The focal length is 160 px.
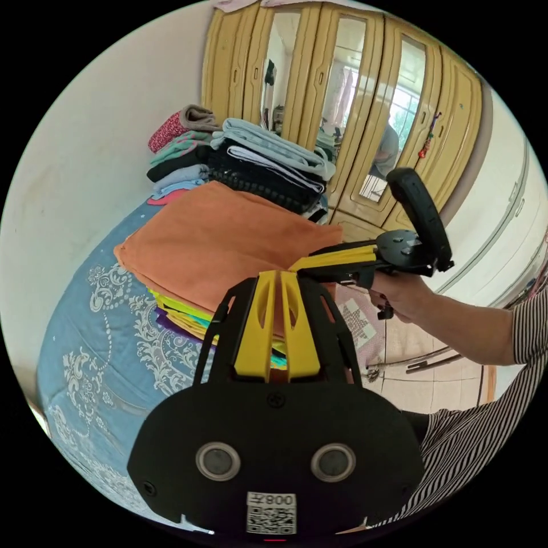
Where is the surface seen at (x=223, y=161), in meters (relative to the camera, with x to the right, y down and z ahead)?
(-0.234, -0.512, 0.564)

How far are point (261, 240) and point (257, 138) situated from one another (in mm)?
437

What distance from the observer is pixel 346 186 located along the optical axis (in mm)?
1125

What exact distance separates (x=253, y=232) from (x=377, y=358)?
1.406 metres

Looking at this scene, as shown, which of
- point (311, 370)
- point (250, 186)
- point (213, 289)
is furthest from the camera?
point (250, 186)

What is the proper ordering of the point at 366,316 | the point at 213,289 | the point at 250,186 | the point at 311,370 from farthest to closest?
1. the point at 366,316
2. the point at 250,186
3. the point at 213,289
4. the point at 311,370

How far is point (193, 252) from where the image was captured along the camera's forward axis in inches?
11.32

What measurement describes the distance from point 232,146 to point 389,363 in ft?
5.905

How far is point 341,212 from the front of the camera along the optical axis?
1337 millimetres

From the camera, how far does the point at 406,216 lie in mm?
1090

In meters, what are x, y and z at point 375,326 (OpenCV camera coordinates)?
(0.884, 0.422, 1.254)

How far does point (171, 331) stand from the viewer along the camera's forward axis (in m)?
0.443

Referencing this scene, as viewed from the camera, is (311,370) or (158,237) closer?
(311,370)

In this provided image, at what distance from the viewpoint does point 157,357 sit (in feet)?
1.281

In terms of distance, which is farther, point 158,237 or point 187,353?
point 187,353

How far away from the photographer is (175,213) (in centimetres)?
34.4

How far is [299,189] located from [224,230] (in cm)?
36.2

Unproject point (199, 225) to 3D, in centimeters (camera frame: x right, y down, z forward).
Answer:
(-18.0, -12.5, 33.4)

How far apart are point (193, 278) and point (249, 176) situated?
50.8 centimetres

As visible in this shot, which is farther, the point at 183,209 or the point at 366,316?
the point at 366,316

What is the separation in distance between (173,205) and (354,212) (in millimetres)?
1421

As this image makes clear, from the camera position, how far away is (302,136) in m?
0.905

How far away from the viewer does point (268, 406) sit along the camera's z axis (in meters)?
0.045
